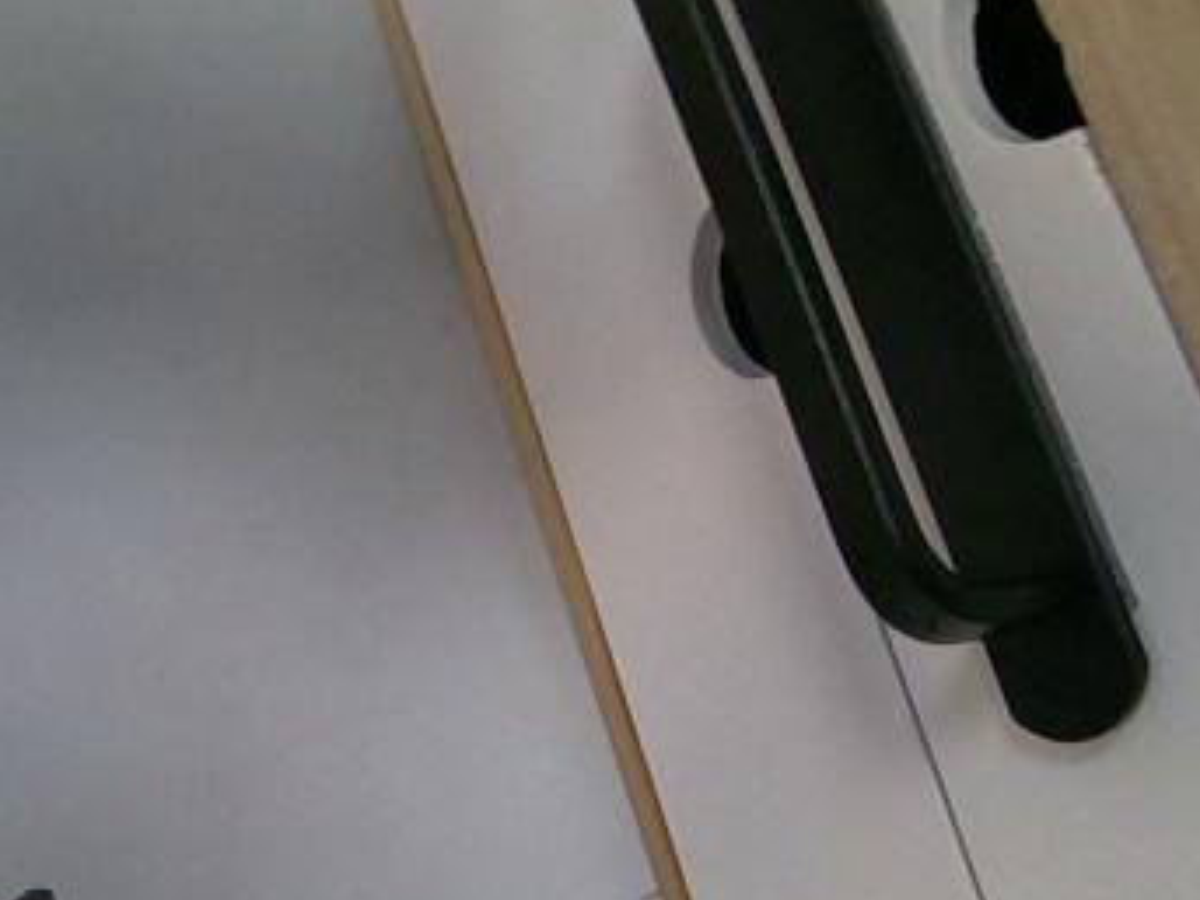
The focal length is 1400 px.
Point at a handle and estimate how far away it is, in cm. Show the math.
Pixel: (830, 183)
Opposite edges: (747, 304), (968, 214)
Apparent size = sqrt((968 - 747)**2 + (304 - 214)**2) = 239 px
Real size ~ 4.0 cm
Depth = focal length * real size / apparent size = 1400 * 4.0 / 239 = 23.4 cm
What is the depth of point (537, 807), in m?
0.358
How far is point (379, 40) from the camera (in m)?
0.415
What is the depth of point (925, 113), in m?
0.235
